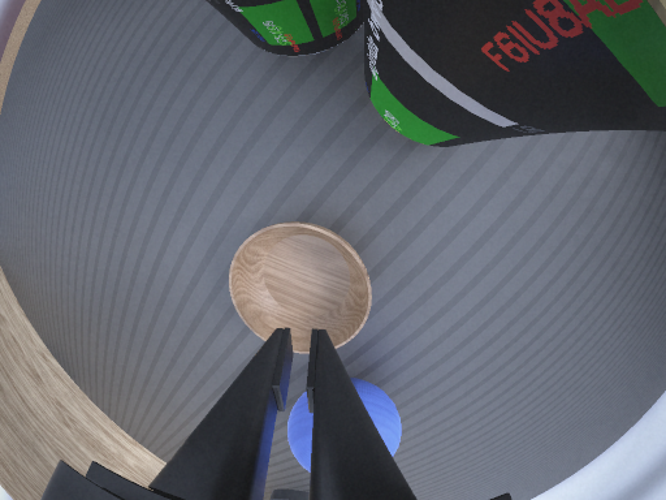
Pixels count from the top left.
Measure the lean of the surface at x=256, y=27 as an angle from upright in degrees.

0°

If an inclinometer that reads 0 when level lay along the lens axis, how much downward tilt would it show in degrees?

70°

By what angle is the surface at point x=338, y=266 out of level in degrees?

1°

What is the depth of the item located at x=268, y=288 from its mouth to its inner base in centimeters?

2.0 centimeters

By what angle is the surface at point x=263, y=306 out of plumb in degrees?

33°

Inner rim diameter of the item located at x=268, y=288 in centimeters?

6.5 centimeters

